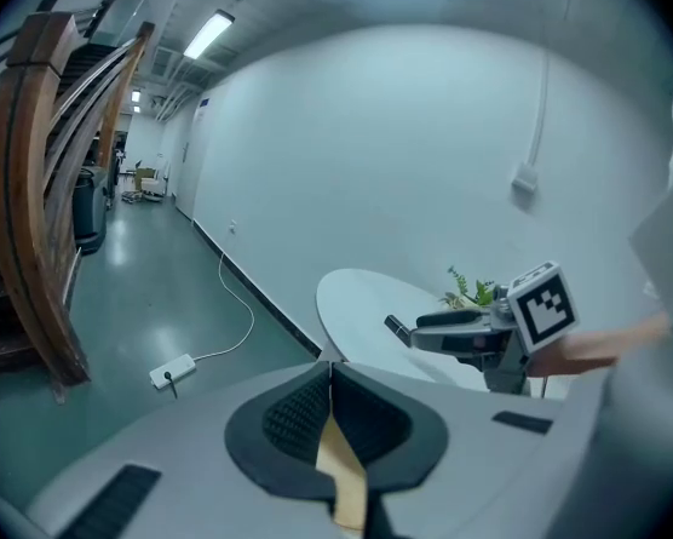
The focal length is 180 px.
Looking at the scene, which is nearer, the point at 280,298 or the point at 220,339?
the point at 220,339

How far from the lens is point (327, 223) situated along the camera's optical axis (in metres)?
0.988

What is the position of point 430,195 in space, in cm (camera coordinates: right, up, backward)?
(39.9, 31.4, -70.2)

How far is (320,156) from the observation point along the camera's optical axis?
3.149 ft

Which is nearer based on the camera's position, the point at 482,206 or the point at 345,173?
the point at 482,206

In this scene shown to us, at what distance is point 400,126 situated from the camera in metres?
0.714

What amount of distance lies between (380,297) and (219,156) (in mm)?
2228

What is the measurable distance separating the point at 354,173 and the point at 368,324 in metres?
0.792

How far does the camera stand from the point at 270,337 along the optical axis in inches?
44.85

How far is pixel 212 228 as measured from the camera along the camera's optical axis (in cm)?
178.5

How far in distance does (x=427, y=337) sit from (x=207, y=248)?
7.422 feet

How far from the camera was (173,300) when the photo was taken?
1008mm

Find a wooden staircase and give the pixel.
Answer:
[40, 206]

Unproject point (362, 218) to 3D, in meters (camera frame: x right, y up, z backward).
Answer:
(0.128, 0.250, -0.877)

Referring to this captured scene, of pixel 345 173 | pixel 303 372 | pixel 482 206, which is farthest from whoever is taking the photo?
pixel 345 173

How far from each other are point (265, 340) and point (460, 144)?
1478 mm

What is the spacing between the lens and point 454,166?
24.83 inches

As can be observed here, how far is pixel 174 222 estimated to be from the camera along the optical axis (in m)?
2.062
